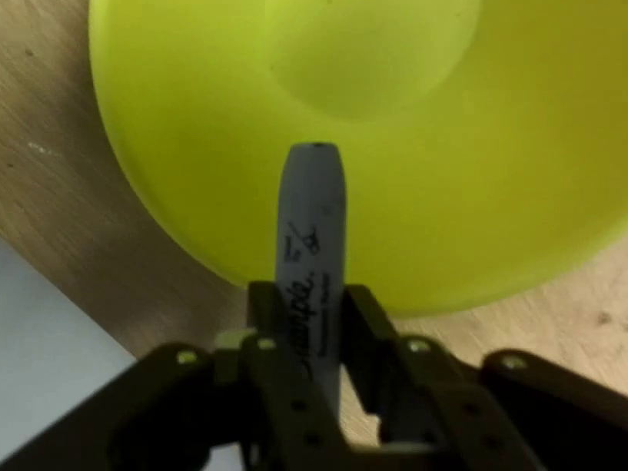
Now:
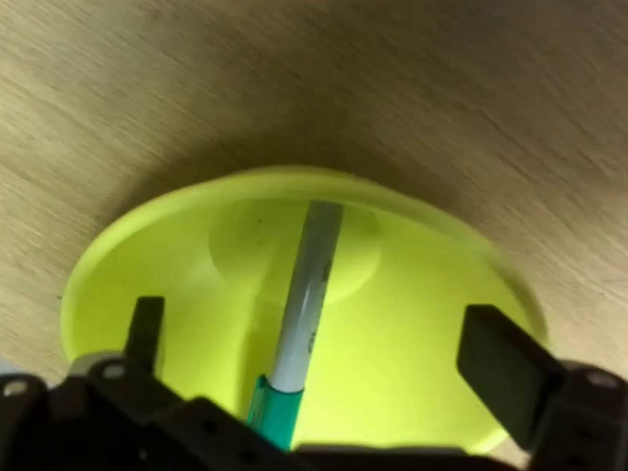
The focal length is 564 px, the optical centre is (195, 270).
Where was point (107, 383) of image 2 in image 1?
on the gripper
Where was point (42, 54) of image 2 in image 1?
out of view
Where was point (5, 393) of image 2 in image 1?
on the gripper
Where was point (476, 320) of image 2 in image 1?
on the gripper
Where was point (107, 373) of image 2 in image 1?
on the gripper
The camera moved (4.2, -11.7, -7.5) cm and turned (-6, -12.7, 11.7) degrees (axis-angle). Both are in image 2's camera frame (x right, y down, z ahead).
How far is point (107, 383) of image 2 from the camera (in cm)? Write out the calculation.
In image 1: it moves with the camera, so can't triangulate
Depth by eye ≈ 11.1 cm
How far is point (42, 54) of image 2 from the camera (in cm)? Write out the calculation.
In image 1: out of view, so can't triangulate
Depth by eye ≈ 21.1 cm
